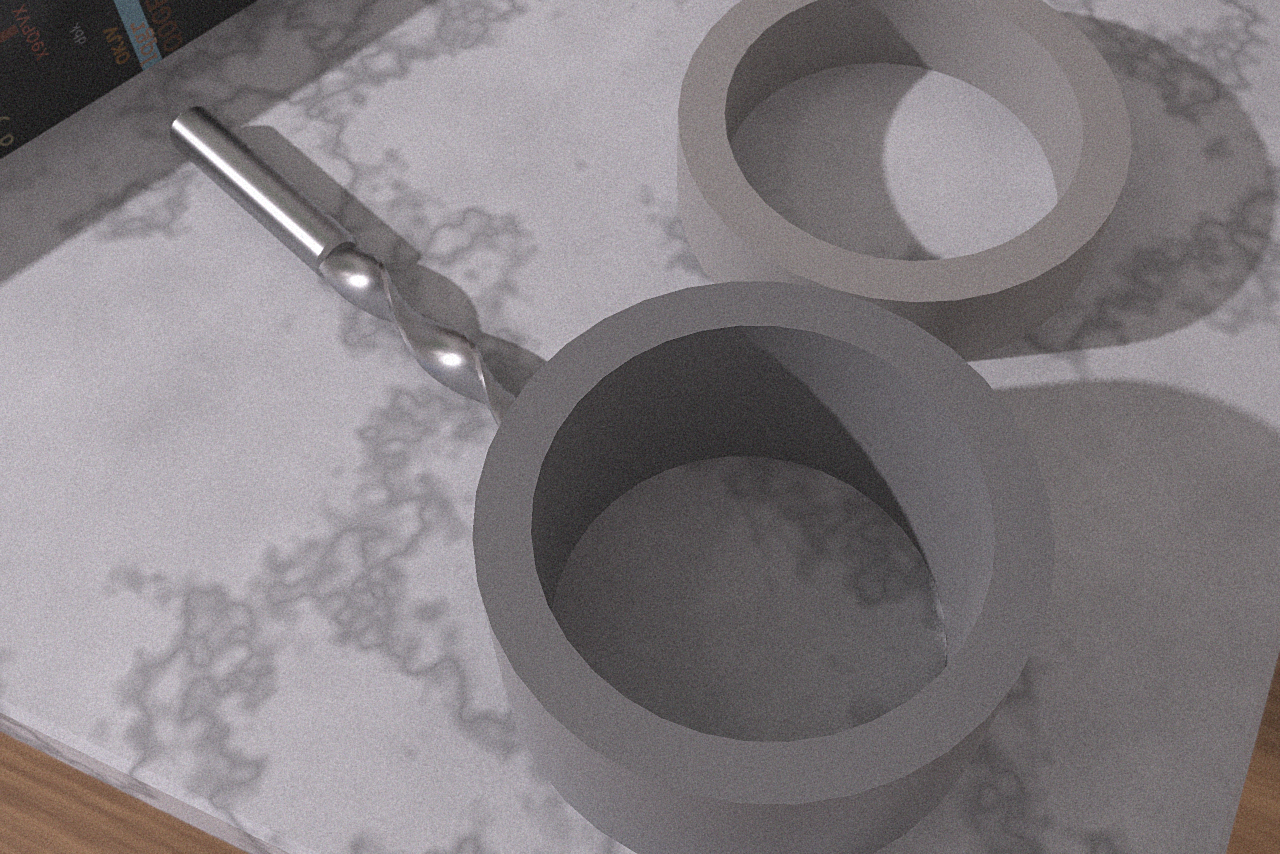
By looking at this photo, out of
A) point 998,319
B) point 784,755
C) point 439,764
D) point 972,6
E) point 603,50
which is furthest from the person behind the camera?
point 603,50

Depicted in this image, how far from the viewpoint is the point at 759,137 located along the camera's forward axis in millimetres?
351

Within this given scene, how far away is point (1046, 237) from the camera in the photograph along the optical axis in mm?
305

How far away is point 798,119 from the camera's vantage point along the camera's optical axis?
35.3cm

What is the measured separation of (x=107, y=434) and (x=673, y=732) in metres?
0.149

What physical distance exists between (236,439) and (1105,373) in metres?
0.182

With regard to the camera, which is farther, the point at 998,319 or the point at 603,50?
the point at 603,50

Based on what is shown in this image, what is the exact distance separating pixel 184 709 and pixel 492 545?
0.260 ft

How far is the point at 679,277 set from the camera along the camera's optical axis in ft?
1.086

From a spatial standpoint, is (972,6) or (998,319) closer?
(998,319)

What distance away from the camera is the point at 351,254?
325 millimetres

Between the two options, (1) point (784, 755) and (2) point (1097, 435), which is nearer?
(1) point (784, 755)

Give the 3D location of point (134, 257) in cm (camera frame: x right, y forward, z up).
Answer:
(-11.2, 33.6, 3.8)

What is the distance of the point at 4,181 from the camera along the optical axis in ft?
1.138

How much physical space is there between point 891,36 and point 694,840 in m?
0.198

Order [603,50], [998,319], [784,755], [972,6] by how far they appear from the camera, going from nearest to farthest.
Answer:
1. [784,755]
2. [998,319]
3. [972,6]
4. [603,50]

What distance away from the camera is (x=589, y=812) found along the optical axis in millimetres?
265

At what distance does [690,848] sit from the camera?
0.252 metres

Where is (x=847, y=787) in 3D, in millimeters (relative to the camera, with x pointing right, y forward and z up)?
(31, 226, -54)

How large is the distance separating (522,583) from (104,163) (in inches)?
6.79

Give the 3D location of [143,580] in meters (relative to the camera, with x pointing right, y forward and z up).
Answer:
(-0.097, 0.296, -0.030)

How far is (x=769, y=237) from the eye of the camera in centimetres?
30.6

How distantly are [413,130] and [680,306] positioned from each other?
0.373ft
